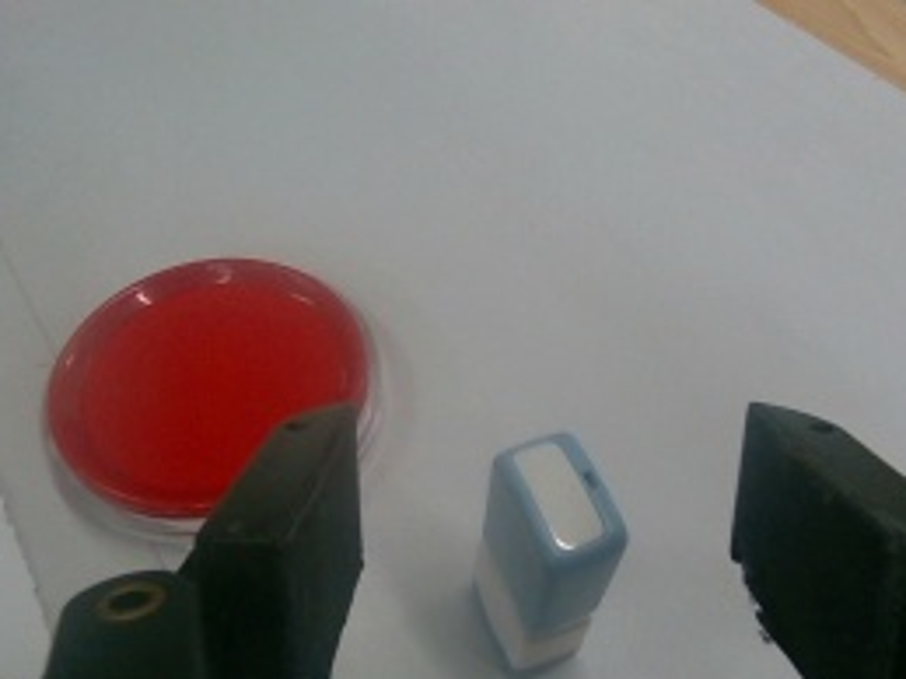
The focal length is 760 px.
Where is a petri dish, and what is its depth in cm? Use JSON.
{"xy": [229, 344], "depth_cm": 19.1}
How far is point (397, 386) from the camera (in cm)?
20.1
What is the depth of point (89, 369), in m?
0.185
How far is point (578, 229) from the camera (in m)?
0.237
